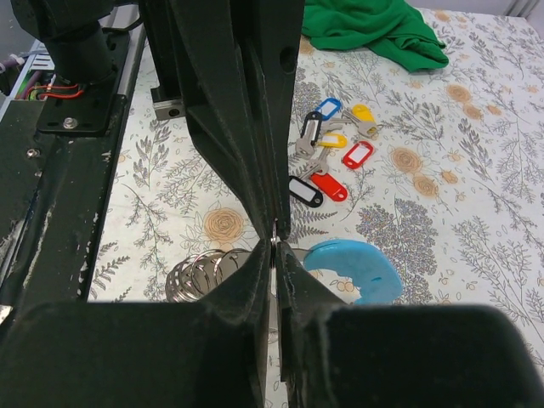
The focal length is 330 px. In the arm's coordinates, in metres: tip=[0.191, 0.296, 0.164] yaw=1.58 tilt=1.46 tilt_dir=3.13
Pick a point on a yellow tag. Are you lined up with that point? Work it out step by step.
Yellow tag: pixel (331, 139)
Going straight down, the gripper lands at: (253, 332)
Gap right in the picture ≈ 0.088 m
Gap up in the picture ≈ 0.226 m
Picture right, in the arm's axes = (cos(yaw), sin(yaw)) = (cos(1.58), sin(1.58)) = (-0.009, 1.000)
Picture up, in the arm's axes = (-sin(yaw), cos(yaw)) = (-1.000, -0.009)
Move = gap right × picture right + gap up × picture up = 0.088 × (-0.009, 1.000) + 0.226 × (-1.000, -0.009) = (-0.227, 0.086) m
New position = tip + move = (0.191, 0.296) + (-0.227, 0.086) = (-0.036, 0.382) m
Distance to move = √((-0.227)² + 0.086²) = 0.243 m
Lined up (within 0.02 m)? 0.243 ≥ 0.02, so no
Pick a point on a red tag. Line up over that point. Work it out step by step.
Red tag: pixel (325, 182)
Going straight down, the gripper lands at: (253, 332)
Gap right in the picture ≈ 0.075 m
Gap up in the picture ≈ 0.161 m
Picture right, in the arm's axes = (cos(yaw), sin(yaw)) = (cos(1.58), sin(1.58)) = (-0.009, 1.000)
Picture up, in the arm's axes = (-sin(yaw), cos(yaw)) = (-1.000, -0.009)
Move = gap right × picture right + gap up × picture up = 0.075 × (-0.009, 1.000) + 0.161 × (-1.000, -0.009) = (-0.162, 0.074) m
New position = tip + move = (0.191, 0.296) + (-0.162, 0.074) = (0.029, 0.370) m
Distance to move = √((-0.162)² + 0.074²) = 0.178 m
Already lined up (within 0.02 m)? 0.178 ≥ 0.02, so no
